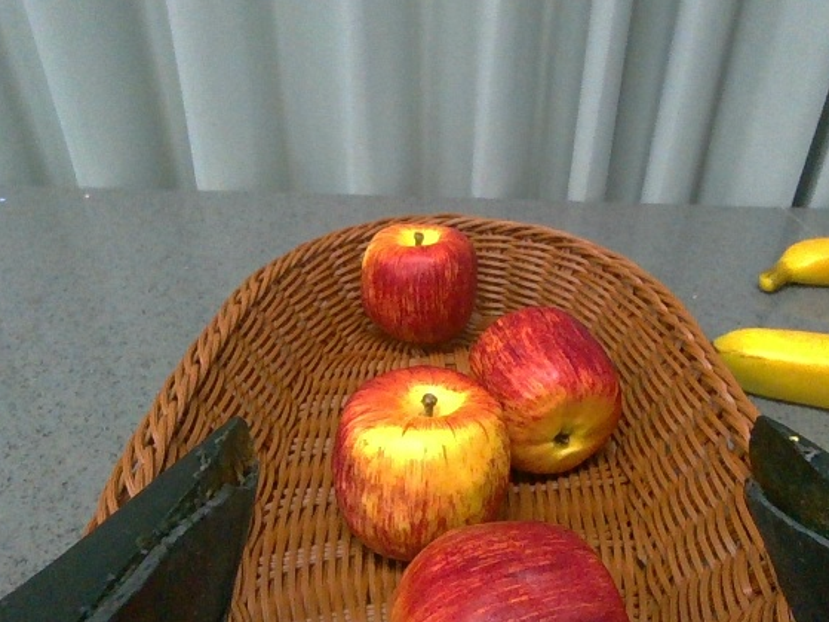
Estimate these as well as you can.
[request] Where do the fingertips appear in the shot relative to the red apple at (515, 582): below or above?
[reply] Above.
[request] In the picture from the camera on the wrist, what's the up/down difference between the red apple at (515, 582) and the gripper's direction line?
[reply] Down 7.4 centimetres.
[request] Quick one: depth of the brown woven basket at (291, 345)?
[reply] Approx. 33.2 centimetres.
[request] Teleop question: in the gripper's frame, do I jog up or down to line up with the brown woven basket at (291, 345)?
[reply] Down.
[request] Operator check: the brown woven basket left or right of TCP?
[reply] Left.
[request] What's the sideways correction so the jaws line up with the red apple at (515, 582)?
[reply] Right 1.2 centimetres.
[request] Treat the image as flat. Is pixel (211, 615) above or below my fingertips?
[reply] Below.
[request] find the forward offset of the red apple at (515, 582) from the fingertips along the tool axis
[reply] Approx. 2.1 centimetres.
